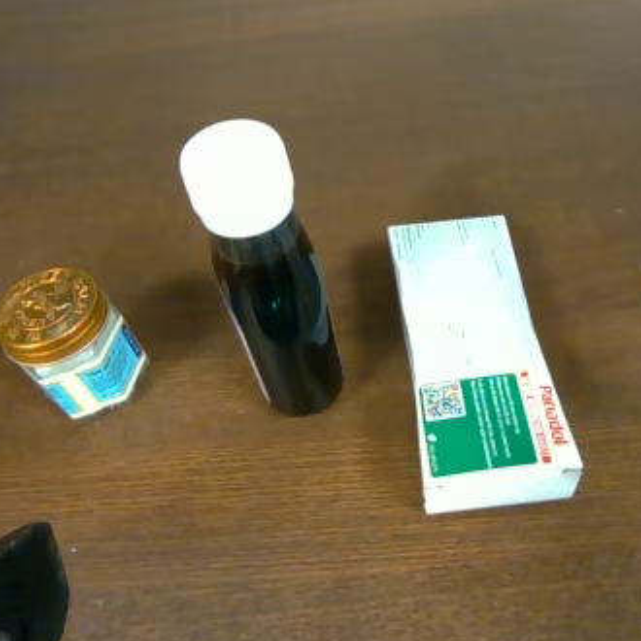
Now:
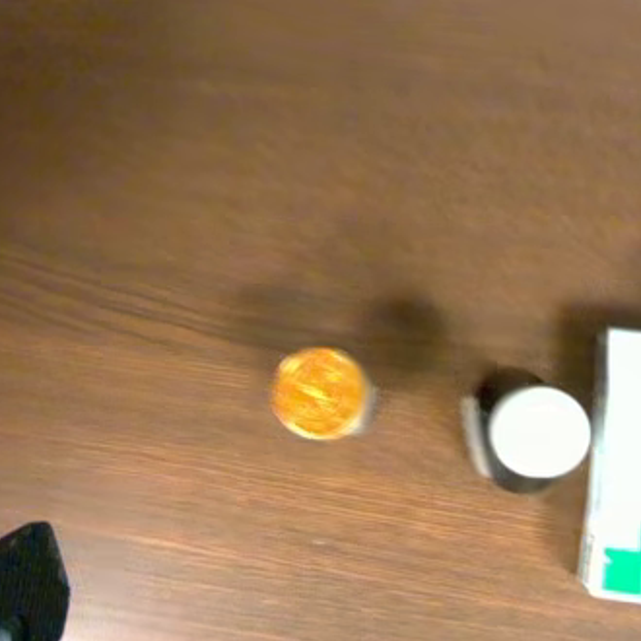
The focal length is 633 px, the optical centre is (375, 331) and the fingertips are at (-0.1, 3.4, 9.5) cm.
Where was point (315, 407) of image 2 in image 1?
[41, 319]
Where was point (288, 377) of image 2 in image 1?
[8, 302]
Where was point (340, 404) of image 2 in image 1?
[66, 311]
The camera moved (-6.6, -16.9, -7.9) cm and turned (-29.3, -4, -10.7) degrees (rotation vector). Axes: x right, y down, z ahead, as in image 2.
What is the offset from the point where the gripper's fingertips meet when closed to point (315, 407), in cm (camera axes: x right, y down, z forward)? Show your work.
In image 1: (41, 319)
Lens distortion: small
With the camera's turn undone = (41, 319) rotated by (29.3, 4, 10.7) degrees = (83, -104)
Disparity in y = -104 - 407 = -511 px
Pixels from centre = -104 - 331 = -435 px
Depth = (focal length · move down - pixels from centre · move ahead) / disparity = (633 · (-16.9) - (-435) · (-7.9)) / (-511) = (-10697.7 - 3436.5) / (-511) = -14134.2 / (-511) = 27.7 cm
Right of the camera = (x - centre x) · depth / focal length = (315 - 375) · 27.7 / 633 = -2.6 cm
Down from the camera = (y - centre y) · depth / focal length = (407 - 331) · 27.7 / 633 = 3.3 cm
Offset = (right, down, depth) - fingertips = (-2.6, 3.3, 27.7) - (-0.1, 3.4, 9.5) = (-2.5, -0.1, 18.2) cm
Between the fingers? no
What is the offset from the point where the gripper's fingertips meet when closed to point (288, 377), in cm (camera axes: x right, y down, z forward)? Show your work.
In image 1: (8, 302)
Lens distortion: small
With the camera's turn undone = (8, 302) rotated by (29.3, 4, 10.7) degrees = (45, -135)
Disparity in y = -135 - 377 = -512 px
Pixels from centre = -135 - 331 = -466 px
Depth = (focal length · move down - pixels from centre · move ahead) / disparity = (633 · (-16.9) - (-466) · (-7.9)) / (-512) = (-10697.7 - 3681.4) / (-512) = -14379.1 / (-512) = 28.1 cm
Right of the camera = (x - centre x) · depth / focal length = (288 - 375) · 28.1 / 633 = -3.9 cm
Down from the camera = (y - centre y) · depth / focal length = (377 - 331) · 28.1 / 633 = 2.0 cm
Offset = (right, down, depth) - fingertips = (-3.9, 2.0, 28.1) - (-0.1, 3.4, 9.5) = (-3.8, -1.4, 18.6) cm
Between the fingers? no
